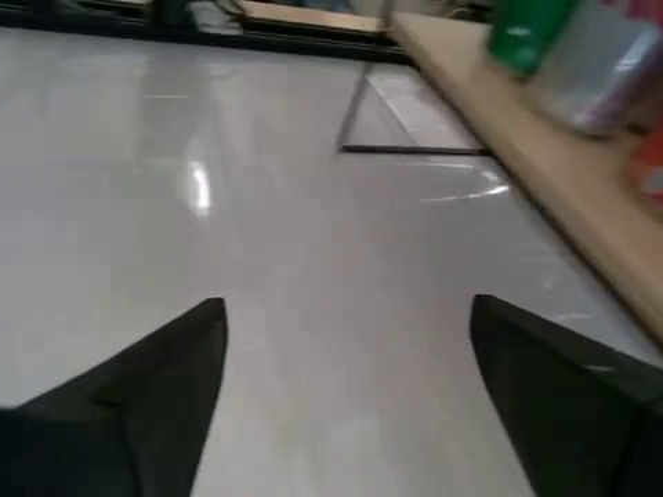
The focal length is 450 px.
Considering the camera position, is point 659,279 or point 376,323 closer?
point 659,279

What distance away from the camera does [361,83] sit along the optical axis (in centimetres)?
58.2

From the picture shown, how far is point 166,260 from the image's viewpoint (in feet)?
1.077

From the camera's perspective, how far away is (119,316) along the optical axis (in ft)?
0.941

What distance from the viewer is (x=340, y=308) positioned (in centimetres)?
34.0

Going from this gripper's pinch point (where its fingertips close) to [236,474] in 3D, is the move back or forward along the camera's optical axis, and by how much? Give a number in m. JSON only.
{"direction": "forward", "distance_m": 0.132}

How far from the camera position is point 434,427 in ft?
0.958

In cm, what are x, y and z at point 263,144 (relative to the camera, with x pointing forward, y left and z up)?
(46.4, 7.2, 10.9)

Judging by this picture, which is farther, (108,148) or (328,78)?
(328,78)

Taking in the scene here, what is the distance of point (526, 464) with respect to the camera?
8.7 centimetres

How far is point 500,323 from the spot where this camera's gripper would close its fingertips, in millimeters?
34

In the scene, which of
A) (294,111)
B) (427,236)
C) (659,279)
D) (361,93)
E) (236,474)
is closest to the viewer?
(659,279)

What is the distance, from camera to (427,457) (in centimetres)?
27.7

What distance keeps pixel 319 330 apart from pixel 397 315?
0.066 metres

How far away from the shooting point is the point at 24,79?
0.440 meters

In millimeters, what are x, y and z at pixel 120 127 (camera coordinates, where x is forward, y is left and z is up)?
(425, 206, 118)

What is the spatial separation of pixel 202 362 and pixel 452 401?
261 mm

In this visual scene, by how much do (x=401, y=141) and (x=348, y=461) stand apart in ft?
1.251

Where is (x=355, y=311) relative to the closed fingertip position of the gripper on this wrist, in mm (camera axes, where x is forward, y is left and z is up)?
(232, -13, -29)

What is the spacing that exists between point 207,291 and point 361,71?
17.91 inches

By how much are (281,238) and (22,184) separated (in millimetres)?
211

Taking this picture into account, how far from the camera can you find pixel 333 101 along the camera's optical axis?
567 mm

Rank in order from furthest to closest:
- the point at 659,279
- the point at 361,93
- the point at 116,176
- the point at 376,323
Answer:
the point at 361,93
the point at 116,176
the point at 376,323
the point at 659,279

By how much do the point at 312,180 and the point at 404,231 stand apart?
0.102m

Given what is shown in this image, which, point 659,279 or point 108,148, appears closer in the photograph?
point 659,279

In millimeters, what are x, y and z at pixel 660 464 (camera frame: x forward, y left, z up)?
(59, -42, -28)

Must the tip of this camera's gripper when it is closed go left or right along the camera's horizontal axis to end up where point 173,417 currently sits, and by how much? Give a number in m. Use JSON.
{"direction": "left", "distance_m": 0.031}
